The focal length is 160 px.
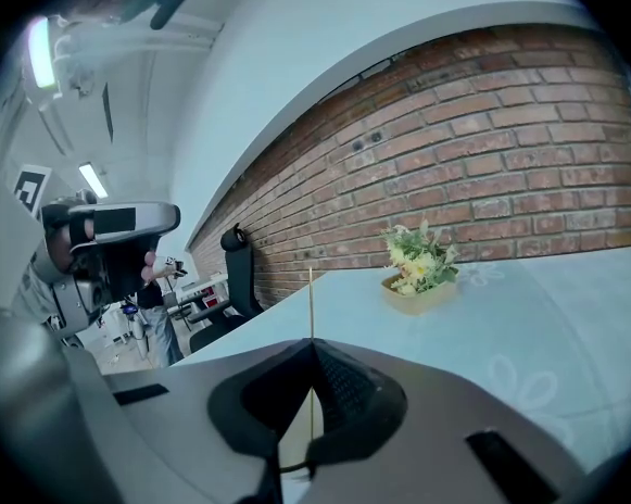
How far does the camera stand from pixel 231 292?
1.199 metres

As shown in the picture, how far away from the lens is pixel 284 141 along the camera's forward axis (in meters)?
0.696

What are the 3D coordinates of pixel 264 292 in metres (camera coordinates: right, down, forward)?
(-0.402, 0.319, 1.236)

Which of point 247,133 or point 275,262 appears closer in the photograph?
point 247,133

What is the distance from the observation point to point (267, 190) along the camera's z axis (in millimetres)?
871

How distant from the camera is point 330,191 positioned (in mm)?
625

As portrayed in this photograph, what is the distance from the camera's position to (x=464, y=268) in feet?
1.186

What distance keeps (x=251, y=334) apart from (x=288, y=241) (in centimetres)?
57.1

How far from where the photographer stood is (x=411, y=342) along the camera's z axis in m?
0.219

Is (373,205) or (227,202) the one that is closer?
(373,205)

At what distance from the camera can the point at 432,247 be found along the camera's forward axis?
12.17 inches

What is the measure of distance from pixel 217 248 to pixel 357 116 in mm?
1820

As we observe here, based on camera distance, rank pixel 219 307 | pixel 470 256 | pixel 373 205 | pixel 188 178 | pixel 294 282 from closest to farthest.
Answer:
pixel 470 256 < pixel 373 205 < pixel 219 307 < pixel 294 282 < pixel 188 178

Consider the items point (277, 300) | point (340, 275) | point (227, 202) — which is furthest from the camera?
point (227, 202)

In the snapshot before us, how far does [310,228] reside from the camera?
74.8 cm

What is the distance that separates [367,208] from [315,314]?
15.36 inches

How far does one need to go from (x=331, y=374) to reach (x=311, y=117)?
789 millimetres

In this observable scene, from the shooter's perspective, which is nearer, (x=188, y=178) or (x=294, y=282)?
(x=294, y=282)

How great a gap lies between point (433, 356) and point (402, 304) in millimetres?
124

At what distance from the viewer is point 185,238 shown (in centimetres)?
246.2

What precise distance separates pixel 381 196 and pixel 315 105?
45.9 centimetres

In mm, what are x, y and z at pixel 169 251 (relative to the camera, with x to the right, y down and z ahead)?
(-3160, -37, 2890)

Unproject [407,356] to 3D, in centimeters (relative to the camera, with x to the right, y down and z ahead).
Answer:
(13.6, 15.4, 19.6)
